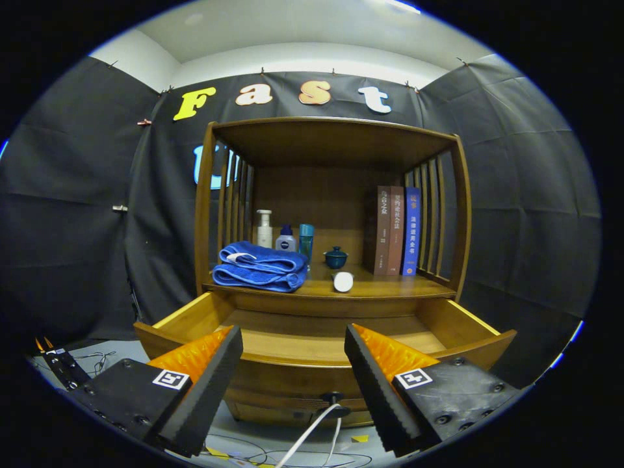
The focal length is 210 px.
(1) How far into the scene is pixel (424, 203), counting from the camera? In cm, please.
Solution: About 54.4 cm.
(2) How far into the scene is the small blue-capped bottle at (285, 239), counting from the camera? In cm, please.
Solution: About 61.0 cm.
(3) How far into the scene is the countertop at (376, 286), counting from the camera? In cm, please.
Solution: About 42.9 cm.
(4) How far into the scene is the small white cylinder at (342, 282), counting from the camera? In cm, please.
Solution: About 38.9 cm.
